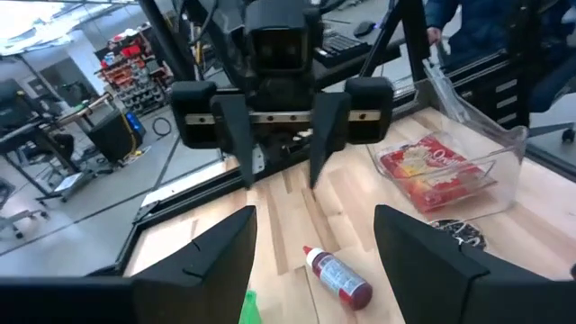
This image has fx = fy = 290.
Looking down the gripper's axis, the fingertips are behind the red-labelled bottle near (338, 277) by 0.182 m.
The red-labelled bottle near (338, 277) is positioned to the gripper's right.
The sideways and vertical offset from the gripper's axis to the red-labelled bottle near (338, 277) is 0.046 m right and 0.187 m down.
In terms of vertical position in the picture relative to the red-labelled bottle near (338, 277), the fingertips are further up.
